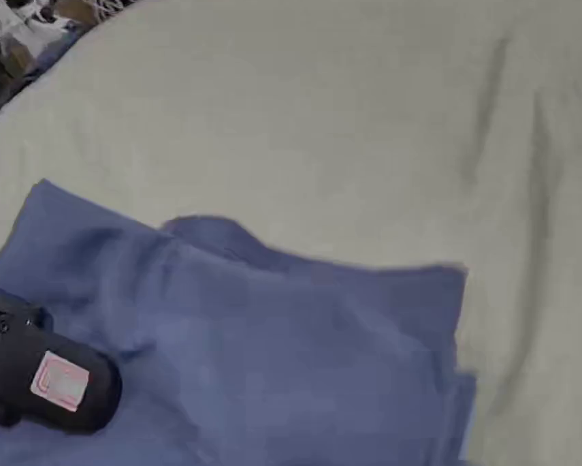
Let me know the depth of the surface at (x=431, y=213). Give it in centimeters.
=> 19.6 centimetres.
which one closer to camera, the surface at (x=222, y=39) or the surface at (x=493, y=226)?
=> The surface at (x=493, y=226).
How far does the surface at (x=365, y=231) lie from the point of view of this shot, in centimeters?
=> 20.5 centimetres.
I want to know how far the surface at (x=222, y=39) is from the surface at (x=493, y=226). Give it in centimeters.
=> 40.5 centimetres.
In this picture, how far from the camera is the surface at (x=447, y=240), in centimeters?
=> 18.4 centimetres.
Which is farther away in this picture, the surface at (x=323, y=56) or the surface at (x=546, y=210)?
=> The surface at (x=323, y=56).
